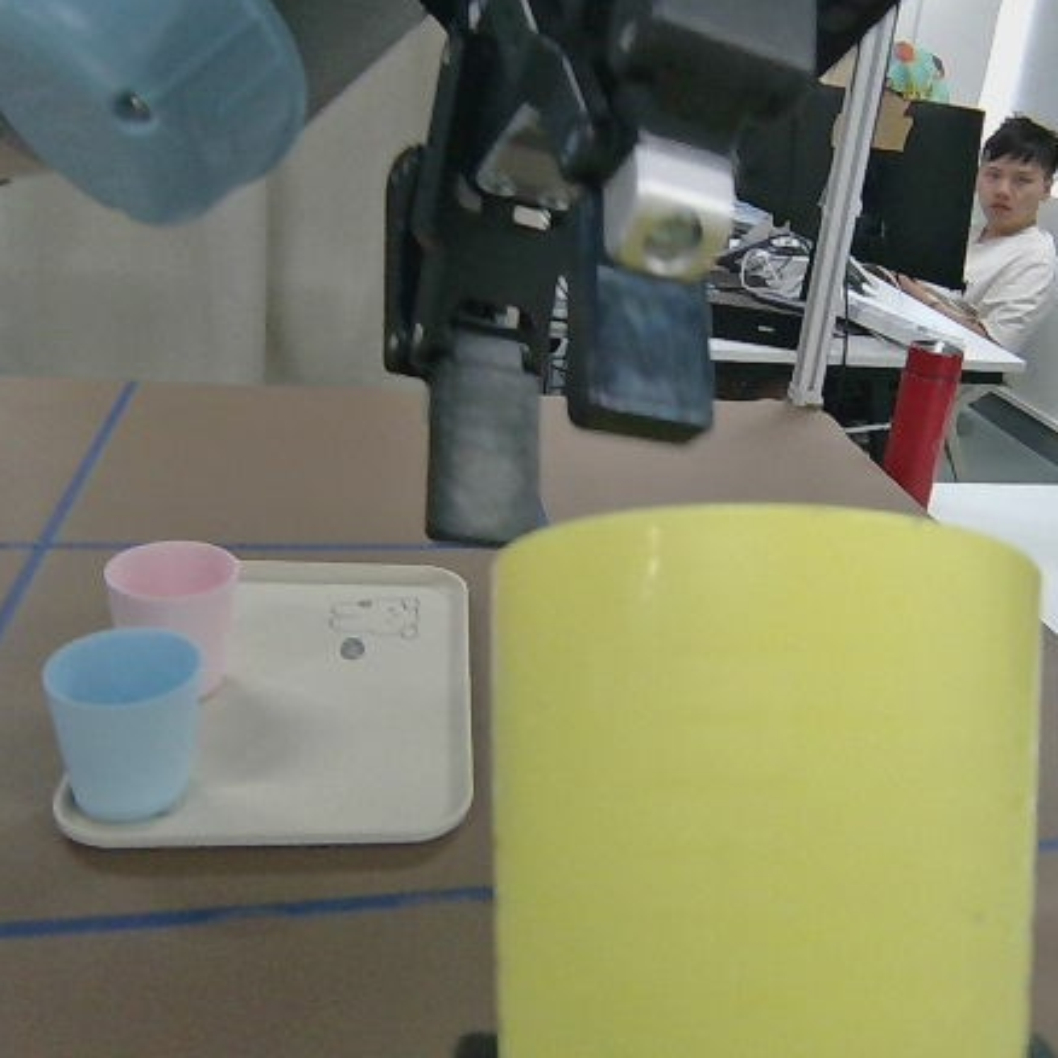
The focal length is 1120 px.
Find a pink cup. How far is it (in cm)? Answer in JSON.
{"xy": [172, 573], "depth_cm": 69.0}
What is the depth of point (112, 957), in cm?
50.5
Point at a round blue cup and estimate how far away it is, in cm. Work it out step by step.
Pixel: (134, 781)
Edges: (120, 629), (120, 820)
Apparent size = 820 - 629 = 191 px
True size ≈ 9.9 cm
Distance = focal length × true size / apparent size = 1120 × 9.9 / 191 = 58.1 cm
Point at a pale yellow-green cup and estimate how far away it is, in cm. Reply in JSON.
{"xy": [766, 708], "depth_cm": 11.2}
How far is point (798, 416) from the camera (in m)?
1.231
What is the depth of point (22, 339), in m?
1.059
